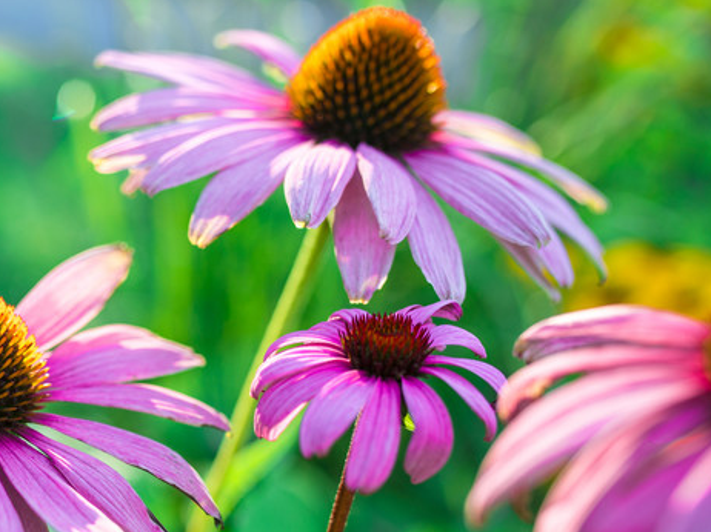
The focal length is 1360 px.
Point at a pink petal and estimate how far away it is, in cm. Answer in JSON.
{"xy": [568, 431], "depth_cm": 16.8}
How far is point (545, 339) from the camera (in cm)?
18.7
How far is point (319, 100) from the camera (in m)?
0.266
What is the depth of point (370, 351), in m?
0.201
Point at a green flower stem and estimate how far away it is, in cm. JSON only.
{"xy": [242, 415], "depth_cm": 25.8}
